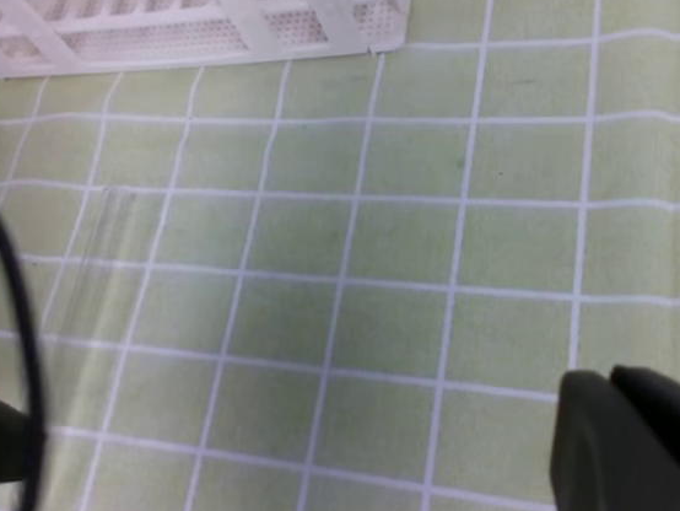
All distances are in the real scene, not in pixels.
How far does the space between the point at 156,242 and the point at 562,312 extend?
18.4 cm

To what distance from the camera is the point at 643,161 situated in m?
0.299

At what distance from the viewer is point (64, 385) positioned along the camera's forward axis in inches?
13.11

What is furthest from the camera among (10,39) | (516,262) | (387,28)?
(10,39)

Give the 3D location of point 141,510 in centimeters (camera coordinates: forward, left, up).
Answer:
(30.1, 8.0, -10.3)

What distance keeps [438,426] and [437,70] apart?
0.160 metres

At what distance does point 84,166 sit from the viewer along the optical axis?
0.378 meters

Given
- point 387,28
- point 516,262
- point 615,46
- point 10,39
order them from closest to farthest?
point 516,262, point 615,46, point 387,28, point 10,39

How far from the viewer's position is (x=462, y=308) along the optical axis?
11.68 inches

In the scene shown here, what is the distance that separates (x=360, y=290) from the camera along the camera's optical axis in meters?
0.312

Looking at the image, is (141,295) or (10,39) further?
(10,39)

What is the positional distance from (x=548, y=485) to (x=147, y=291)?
18.9 cm

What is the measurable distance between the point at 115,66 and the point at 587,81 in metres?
0.234

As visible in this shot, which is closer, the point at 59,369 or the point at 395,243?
the point at 395,243

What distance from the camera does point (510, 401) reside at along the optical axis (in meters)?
0.279

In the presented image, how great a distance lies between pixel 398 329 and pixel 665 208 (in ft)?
0.367

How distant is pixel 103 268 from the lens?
13.84 inches

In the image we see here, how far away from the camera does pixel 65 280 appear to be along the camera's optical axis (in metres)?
0.355

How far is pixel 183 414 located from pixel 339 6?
18.7 centimetres

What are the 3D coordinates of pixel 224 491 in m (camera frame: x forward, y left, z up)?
(0.295, 0.046, -0.094)

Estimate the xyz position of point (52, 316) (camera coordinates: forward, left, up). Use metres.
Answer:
(0.349, 0.135, -0.029)

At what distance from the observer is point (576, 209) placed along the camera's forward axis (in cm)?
30.0

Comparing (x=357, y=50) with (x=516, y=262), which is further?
(x=357, y=50)
